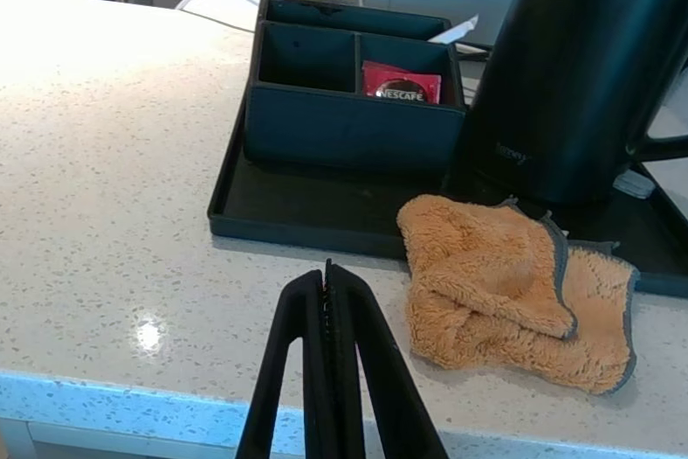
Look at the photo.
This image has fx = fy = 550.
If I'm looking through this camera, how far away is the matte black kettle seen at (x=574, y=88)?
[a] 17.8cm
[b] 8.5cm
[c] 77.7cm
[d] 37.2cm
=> d
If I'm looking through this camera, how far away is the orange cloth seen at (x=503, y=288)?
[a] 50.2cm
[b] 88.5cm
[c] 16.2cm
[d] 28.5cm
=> d
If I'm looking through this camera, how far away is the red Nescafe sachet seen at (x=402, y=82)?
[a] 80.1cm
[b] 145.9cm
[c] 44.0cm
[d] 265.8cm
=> c
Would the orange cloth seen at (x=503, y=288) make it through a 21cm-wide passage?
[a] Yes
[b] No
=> a
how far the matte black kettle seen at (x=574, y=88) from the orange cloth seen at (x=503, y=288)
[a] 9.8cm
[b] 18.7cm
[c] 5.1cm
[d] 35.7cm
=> b
